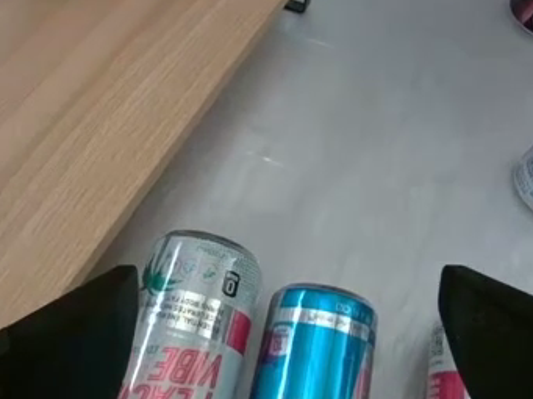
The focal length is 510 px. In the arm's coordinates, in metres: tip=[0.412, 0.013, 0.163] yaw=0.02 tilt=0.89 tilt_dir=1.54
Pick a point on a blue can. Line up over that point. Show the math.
Blue can: pixel (305, 382)
Where the gripper would land: (246, 395)
Offset right in the image ≈ 0.023 m
Offset up in the image ≈ 0.003 m
Image right, in the arm's axes = (cos(yaw), sin(yaw)) = (cos(0.02), sin(0.02)) = (1.000, 0.020)
Image up, in the arm's axes = (-sin(yaw), cos(yaw)) = (-0.020, 1.000)
Move = offset right × image right + offset up × image up = 0.023 × (1.000, 0.020) + 0.003 × (-0.020, 1.000) = (0.023, 0.003) m
New position = tip + move = (0.412, 0.013) + (0.023, 0.003) = (0.435, 0.016) m
Length of the move = √(0.023² + 0.003²) = 0.023 m
Lined up to begin with (within 0.02 m)? 0.023 ≥ 0.02, so no
